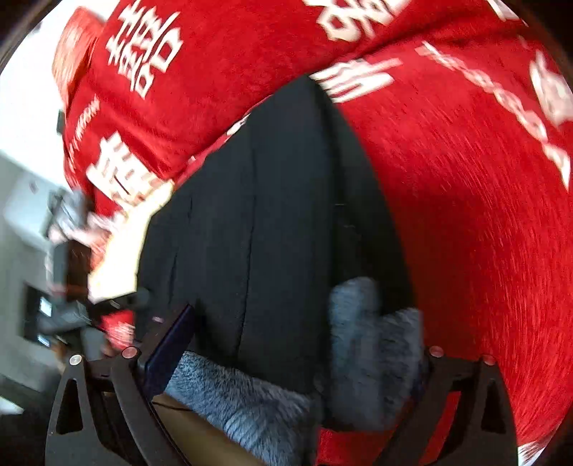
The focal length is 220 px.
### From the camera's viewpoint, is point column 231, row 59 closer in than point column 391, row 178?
no

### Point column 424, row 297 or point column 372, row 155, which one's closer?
point column 424, row 297

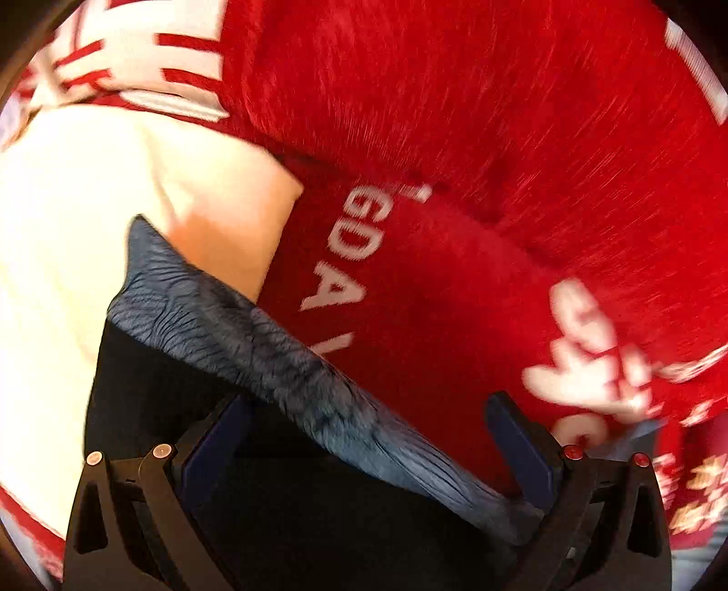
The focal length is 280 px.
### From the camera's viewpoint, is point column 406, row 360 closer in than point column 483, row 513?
no

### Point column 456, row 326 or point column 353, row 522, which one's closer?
point column 353, row 522

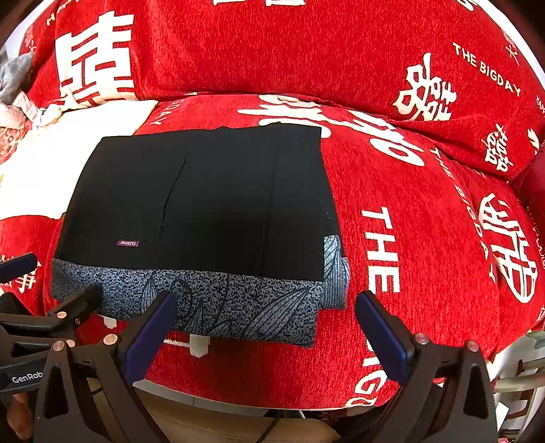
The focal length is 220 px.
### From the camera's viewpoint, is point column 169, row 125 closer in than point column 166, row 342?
no

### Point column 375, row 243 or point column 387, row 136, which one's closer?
point column 375, row 243

